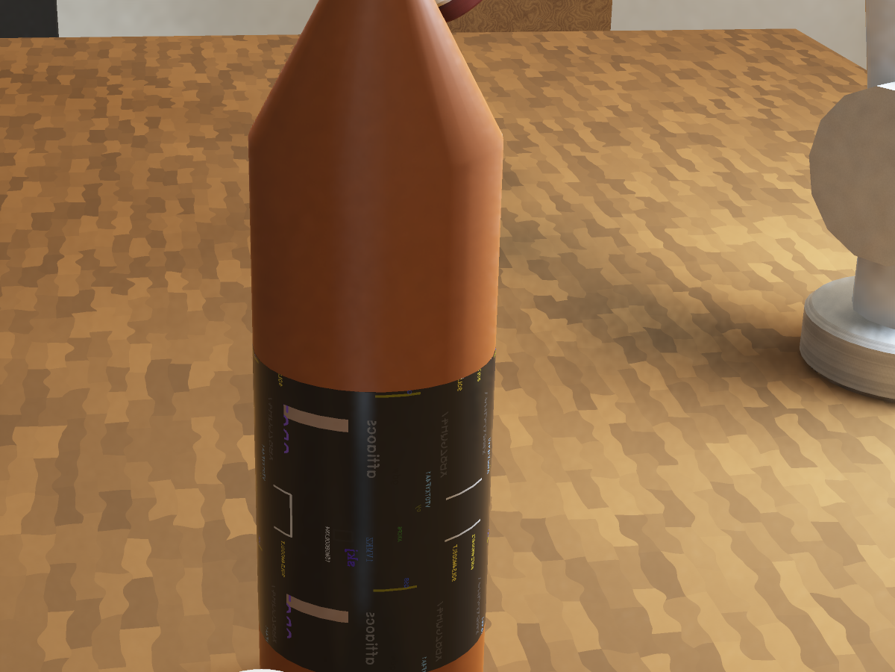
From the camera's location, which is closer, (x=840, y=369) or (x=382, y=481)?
(x=382, y=481)

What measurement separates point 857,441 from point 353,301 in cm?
43.2

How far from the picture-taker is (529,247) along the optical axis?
3.847 ft

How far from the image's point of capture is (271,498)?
1.956 feet

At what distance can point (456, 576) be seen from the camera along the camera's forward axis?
0.603m

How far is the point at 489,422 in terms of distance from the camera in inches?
23.64

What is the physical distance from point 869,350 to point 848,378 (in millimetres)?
23

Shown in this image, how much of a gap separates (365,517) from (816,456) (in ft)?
1.216

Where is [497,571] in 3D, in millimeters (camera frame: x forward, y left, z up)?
(756, -23, -108)

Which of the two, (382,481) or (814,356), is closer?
(382,481)

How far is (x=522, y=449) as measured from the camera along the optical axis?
873mm

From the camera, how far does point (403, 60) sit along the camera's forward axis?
21.12 inches

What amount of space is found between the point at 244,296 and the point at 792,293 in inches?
14.24

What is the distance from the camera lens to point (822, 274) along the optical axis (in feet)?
3.726

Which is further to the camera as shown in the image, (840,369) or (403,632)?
(840,369)

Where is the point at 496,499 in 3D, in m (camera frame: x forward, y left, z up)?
(0.821, -0.024, -0.081)

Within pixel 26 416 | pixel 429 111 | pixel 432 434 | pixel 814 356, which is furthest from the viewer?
pixel 814 356

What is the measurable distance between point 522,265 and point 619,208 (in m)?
0.154

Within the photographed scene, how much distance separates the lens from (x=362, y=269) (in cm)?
54.4

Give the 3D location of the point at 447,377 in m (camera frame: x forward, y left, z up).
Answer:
(0.568, 0.000, -0.014)

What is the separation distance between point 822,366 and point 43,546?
1.502 feet

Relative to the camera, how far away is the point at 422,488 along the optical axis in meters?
0.579

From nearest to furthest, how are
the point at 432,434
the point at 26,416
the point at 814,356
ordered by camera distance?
the point at 432,434 → the point at 26,416 → the point at 814,356
